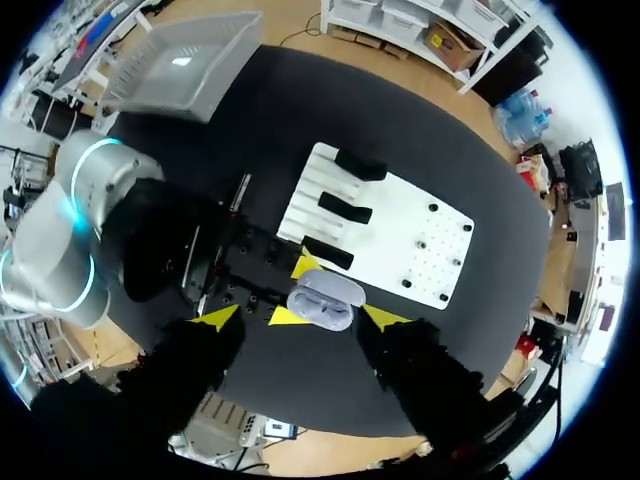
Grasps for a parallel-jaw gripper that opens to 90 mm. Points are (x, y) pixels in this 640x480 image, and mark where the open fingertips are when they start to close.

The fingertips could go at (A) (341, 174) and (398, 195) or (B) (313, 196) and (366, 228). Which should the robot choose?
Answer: B

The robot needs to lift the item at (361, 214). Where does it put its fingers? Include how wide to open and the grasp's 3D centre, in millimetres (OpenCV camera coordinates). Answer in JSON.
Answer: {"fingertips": [[336, 224], [348, 195]], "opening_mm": 42, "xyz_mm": [45, -31, 274]}

